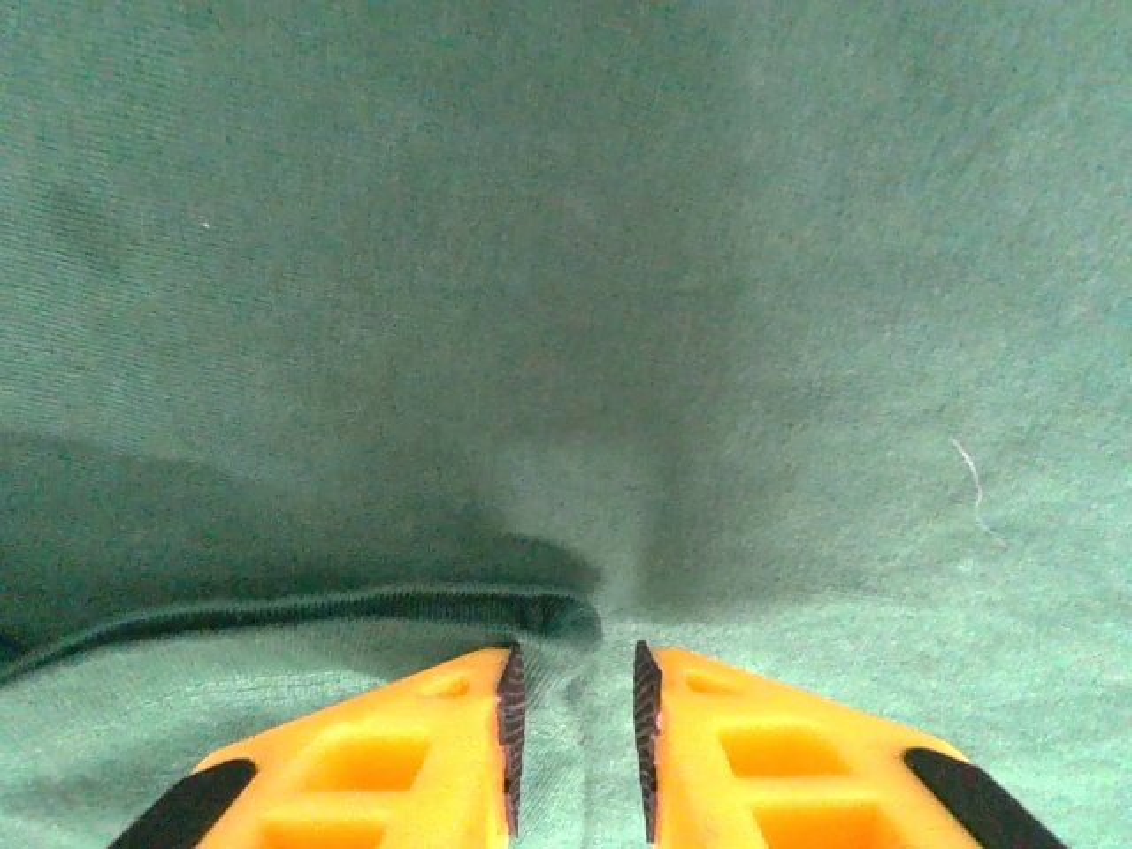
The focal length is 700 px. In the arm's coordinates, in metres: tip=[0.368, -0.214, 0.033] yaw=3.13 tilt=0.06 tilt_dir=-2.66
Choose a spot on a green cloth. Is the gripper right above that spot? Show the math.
Green cloth: pixel (386, 292)
Going straight down, the gripper lands at: (574, 634)
Gap right in the image ≈ -0.022 m
Gap up in the image ≈ 0.051 m
Image right, in the arm's axes = (cos(yaw), sin(yaw)) = (cos(3.13), sin(3.13)) = (-1.000, 0.012)
Image up, in the arm's axes = (-sin(yaw), cos(yaw)) = (-0.012, -1.000)
Move = gap right × image right + gap up × image up = -0.022 × (-1.000, 0.012) + 0.051 × (-0.012, -1.000) = (0.021, -0.051) m
Goal = tip + move = (0.368, -0.214) + (0.021, -0.051) = (0.389, -0.265) m
Length of the move = √(0.021² + (-0.051)²) = 0.055 m
Lined up (within 0.02 m)? 0.055 ≥ 0.02, so no
